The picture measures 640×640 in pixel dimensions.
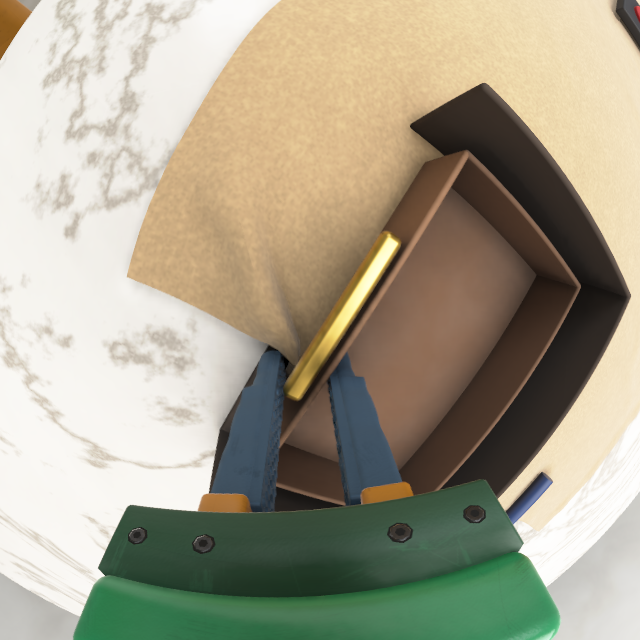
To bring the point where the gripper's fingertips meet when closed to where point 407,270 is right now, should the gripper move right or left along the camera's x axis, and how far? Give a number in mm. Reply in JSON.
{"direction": "right", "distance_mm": 54}

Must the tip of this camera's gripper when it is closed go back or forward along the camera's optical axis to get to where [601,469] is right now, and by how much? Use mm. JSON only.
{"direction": "forward", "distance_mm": 155}

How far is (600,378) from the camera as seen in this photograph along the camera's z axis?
23.5 cm

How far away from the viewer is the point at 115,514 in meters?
0.196

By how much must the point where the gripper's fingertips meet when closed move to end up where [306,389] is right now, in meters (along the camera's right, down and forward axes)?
(0.003, 0.006, -0.037)

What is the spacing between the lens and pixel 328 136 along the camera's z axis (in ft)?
0.454

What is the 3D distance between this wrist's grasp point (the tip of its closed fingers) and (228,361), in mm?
43

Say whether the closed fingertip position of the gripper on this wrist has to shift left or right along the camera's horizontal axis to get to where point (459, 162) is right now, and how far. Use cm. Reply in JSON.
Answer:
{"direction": "right", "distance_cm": 6.5}

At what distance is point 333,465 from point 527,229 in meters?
0.176

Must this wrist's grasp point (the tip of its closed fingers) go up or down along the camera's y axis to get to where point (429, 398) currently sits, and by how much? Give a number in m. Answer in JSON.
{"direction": "down", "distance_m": 0.027}

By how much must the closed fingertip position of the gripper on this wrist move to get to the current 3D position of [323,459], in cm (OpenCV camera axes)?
(1.0, 6.5, 1.9)

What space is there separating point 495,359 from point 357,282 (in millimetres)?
120

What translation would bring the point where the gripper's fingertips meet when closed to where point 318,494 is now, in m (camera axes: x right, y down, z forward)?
(0.007, 0.071, -0.015)

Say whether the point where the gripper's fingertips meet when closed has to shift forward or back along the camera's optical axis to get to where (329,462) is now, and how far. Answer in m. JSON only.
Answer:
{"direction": "forward", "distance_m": 0.019}

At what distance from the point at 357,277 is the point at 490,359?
0.398ft

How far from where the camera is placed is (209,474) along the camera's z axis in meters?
0.193

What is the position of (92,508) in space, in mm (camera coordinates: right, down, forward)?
(-200, 166, 192)

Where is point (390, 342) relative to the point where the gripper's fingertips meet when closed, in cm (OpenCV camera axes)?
(4.7, -1.0, 0.3)

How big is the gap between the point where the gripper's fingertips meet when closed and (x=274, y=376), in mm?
33

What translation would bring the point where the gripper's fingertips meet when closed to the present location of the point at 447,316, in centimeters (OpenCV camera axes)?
(8.1, -2.4, 0.4)
